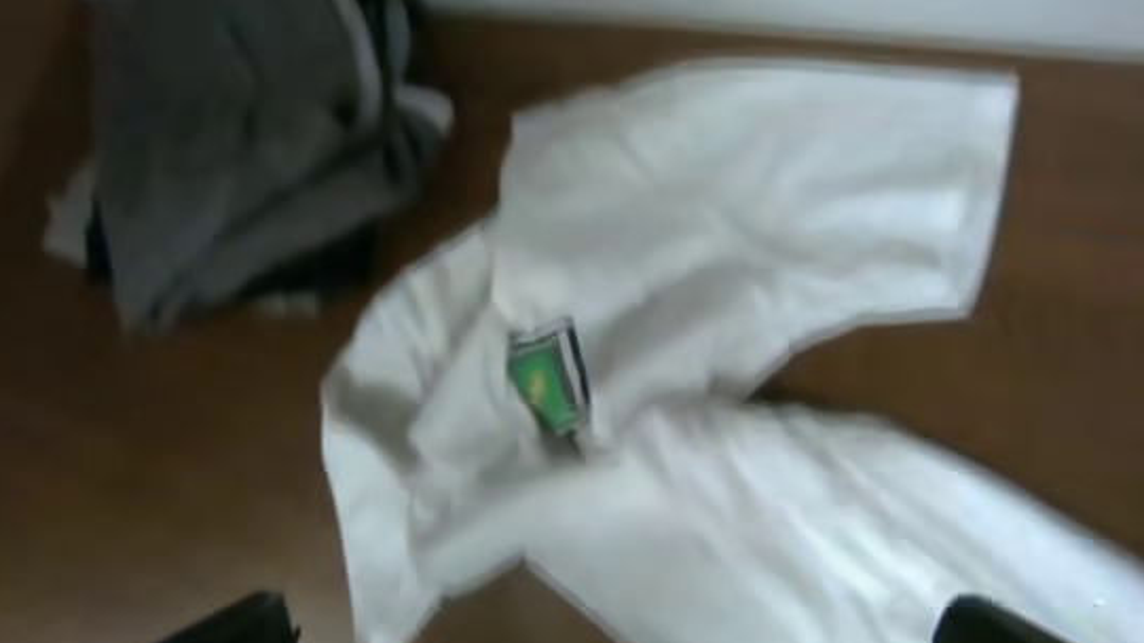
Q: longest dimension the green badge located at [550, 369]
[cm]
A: 7.5 cm
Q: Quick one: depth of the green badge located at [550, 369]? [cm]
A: 45.1 cm
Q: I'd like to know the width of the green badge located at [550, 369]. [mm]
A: 47 mm
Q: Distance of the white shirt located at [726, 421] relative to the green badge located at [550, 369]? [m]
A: 0.126 m
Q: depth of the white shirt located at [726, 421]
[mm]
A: 388 mm
